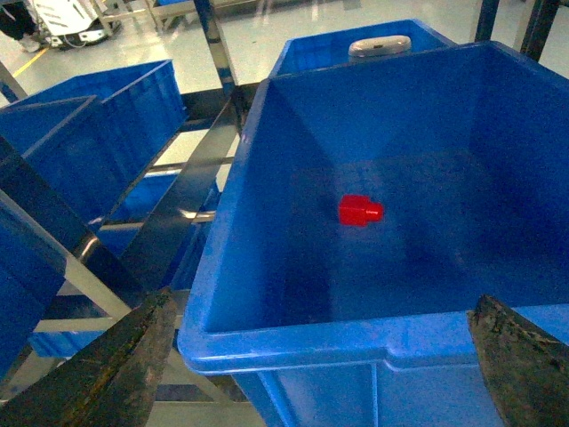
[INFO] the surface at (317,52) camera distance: 36.6 in.
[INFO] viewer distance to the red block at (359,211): 19.6 in.
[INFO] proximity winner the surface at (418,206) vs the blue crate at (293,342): The blue crate at (293,342).
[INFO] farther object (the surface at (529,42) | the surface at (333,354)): The surface at (529,42).
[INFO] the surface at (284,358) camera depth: 7.1 in.
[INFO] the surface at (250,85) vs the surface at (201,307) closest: The surface at (201,307).
